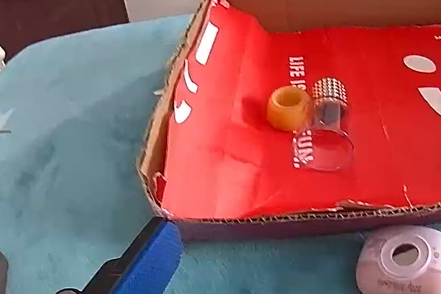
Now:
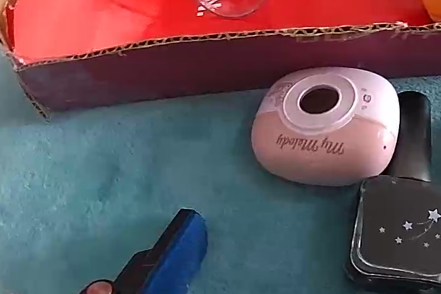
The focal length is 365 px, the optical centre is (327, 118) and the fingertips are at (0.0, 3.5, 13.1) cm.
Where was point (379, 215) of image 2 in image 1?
out of view
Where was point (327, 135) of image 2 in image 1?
[411, 281]
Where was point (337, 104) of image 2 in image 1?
[417, 259]
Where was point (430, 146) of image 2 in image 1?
out of view
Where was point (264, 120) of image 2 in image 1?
[366, 266]
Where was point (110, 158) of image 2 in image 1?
[241, 285]
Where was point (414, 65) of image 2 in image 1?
out of view
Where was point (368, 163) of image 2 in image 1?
out of view
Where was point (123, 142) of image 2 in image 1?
[251, 273]
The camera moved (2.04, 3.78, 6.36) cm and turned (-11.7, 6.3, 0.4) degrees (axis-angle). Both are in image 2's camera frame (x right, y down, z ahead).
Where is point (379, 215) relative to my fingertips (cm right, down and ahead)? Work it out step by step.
In image 1: out of view, so can't triangulate
Depth ≈ 10.7 cm
Right of the camera = (x - centre x) × depth / focal length = (379 - 327) × 10.7 / 365 = 1.5 cm
Down from the camera = (y - centre y) × depth / focal length = (215 - 118) × 10.7 / 365 = 2.8 cm
Offset = (right, down, depth) - fingertips = (1.5, 2.8, 10.7) - (0.0, 3.5, 13.1) = (1.5, -0.7, -2.4) cm
Is that point where the fingertips would close? maybe
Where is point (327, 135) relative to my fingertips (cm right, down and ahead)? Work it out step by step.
In image 1: (411, 281)
Lens distortion: too large to triangulate
Depth ≈ 11.4 cm
Right of the camera = (x - centre x) × depth / focal length = (327 - 327) × 11.4 / 365 = 0.0 cm
Down from the camera = (y - centre y) × depth / focal length = (135 - 118) × 11.4 / 365 = 0.5 cm
Offset = (right, down, depth) - fingertips = (0.0, 0.5, 11.4) - (0.0, 3.5, 13.1) = (0.0, -3.0, -1.7) cm
Is that point where the fingertips would close? no
